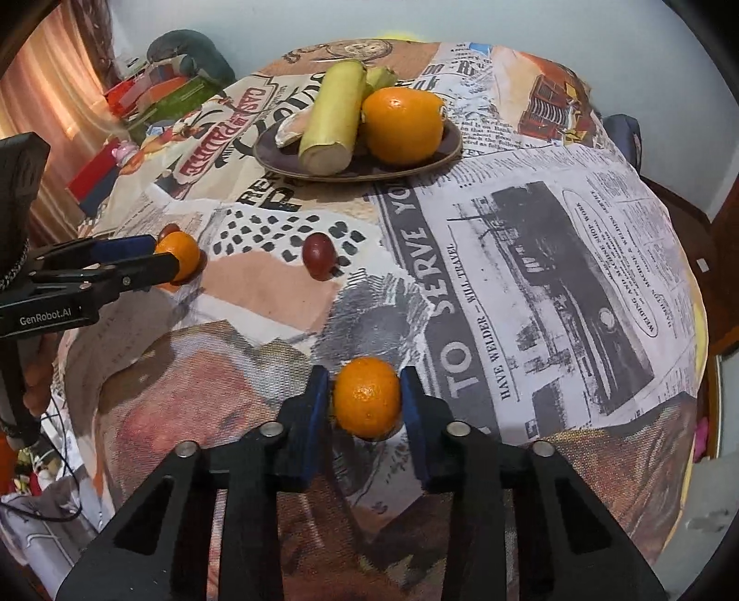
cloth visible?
yes
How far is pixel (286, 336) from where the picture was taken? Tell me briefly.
Measured from the camera, pixel (286, 336) is 14.7 centimetres away.
